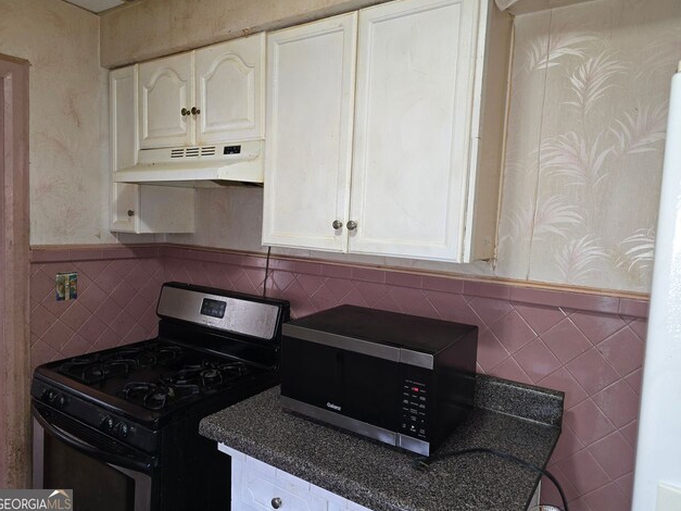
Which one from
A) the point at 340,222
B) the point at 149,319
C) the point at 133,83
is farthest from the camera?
the point at 149,319

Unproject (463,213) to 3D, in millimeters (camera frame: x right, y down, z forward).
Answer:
(316, -108, 1152)

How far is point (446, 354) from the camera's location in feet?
3.71

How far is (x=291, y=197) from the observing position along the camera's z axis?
1.43m

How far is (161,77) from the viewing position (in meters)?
1.75

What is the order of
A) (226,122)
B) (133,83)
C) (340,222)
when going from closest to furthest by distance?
(340,222) → (226,122) → (133,83)

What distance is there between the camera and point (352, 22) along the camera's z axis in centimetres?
129

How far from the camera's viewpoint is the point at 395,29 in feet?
4.02

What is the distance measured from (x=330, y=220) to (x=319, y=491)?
0.73 meters

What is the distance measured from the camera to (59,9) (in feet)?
5.93

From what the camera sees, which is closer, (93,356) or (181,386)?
(181,386)

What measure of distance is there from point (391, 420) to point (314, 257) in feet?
2.56

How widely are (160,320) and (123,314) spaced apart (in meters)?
0.18

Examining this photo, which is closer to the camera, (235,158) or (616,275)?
(616,275)

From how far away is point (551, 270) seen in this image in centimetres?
130

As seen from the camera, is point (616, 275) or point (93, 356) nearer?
point (616, 275)

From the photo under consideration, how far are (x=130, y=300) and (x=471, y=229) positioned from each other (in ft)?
5.60

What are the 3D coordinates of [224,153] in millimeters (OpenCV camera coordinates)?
(-406, -356, 1569)

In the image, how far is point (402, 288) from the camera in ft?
5.07

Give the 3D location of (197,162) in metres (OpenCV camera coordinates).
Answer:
(-0.51, -0.33, 1.61)

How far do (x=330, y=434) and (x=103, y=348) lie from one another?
1371 mm

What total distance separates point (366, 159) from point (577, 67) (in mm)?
636

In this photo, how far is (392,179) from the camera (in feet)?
4.11
